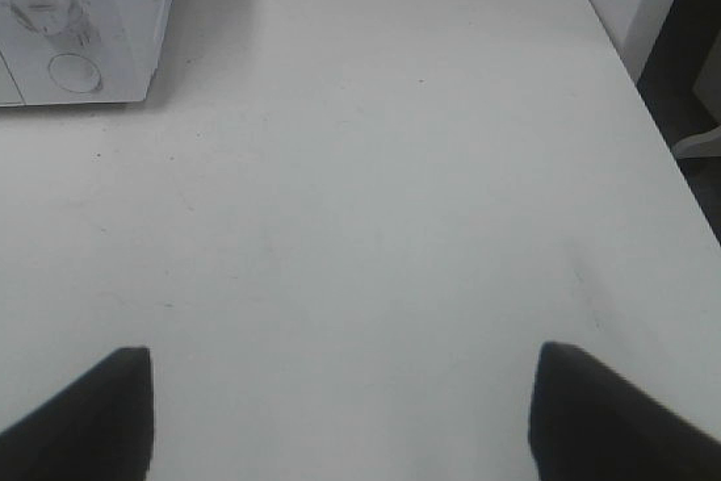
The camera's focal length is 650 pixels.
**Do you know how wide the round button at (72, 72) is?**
About 35 millimeters

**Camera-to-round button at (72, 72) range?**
About 493 millimeters

